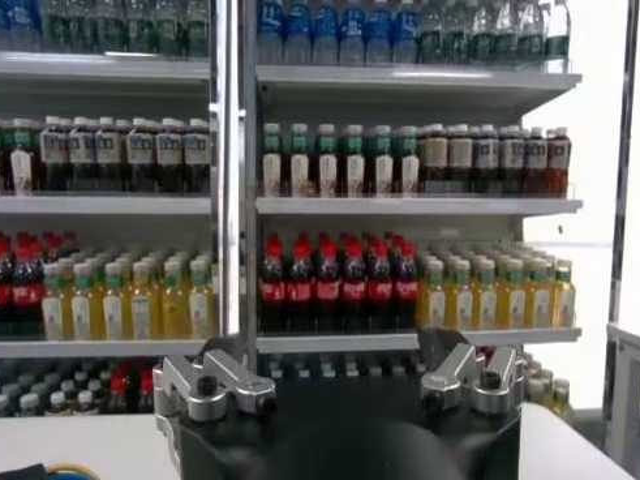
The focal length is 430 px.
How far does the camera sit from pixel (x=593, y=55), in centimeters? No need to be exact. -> 160 cm
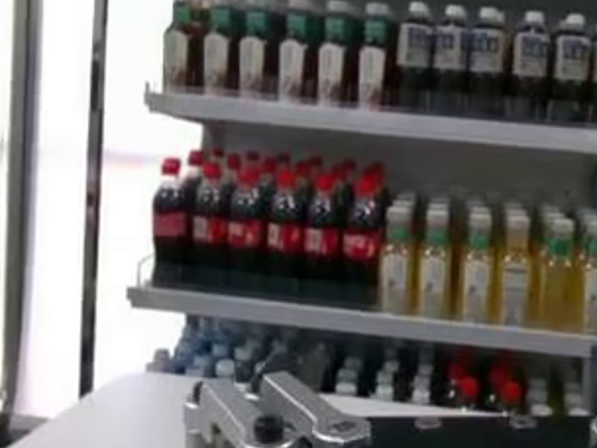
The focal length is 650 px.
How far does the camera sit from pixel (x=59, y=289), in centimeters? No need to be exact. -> 210 cm
